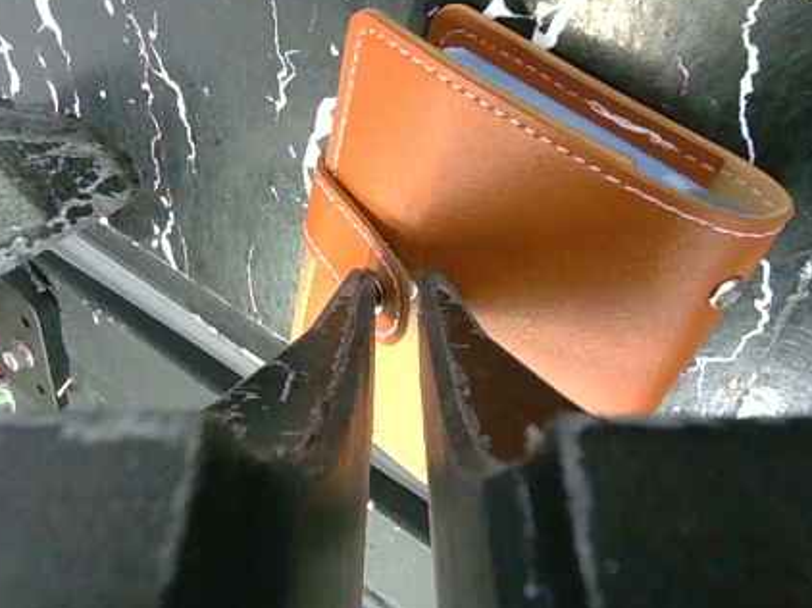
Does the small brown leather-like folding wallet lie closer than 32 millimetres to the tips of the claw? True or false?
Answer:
false
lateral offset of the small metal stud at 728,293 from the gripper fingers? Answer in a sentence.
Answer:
In the left-right direction, the small metal stud at 728,293 is displaced from the claw by 52 millimetres to the right.
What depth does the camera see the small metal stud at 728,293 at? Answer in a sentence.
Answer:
The scene depth at the small metal stud at 728,293 is 117 millimetres.
